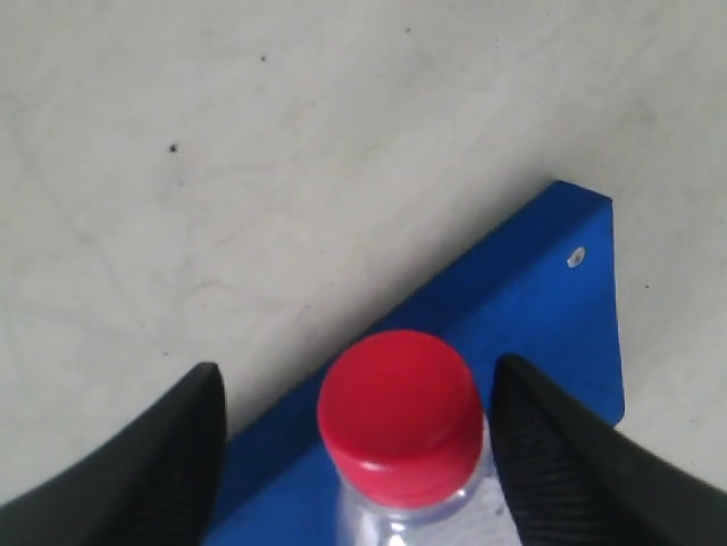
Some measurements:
**Question:** I need to line up with the red cap at (398, 415). How far sideways?
**Answer:** right 0.005 m

**Question:** hmm, the binder at (545, 296)... left of my hand or right?
**Answer:** right

**Question:** gripper pushed 0.043 m where it points... still short of the binder at (545, 296)?
**Answer:** yes

